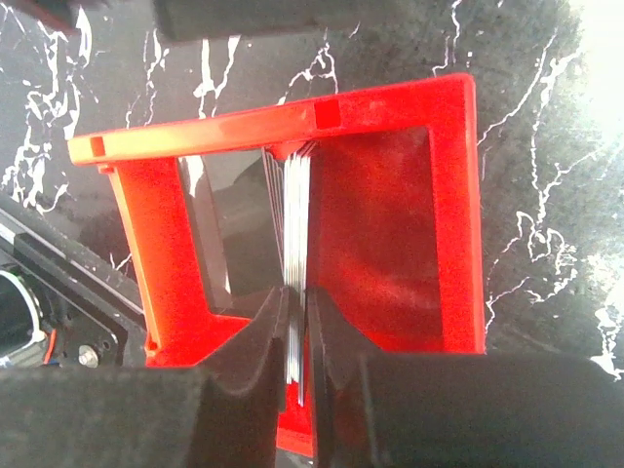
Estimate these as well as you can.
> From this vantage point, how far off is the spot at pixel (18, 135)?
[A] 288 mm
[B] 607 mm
A
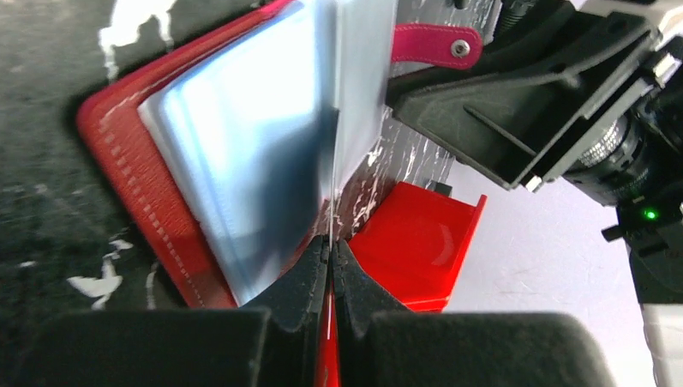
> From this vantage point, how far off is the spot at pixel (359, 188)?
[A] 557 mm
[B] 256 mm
B
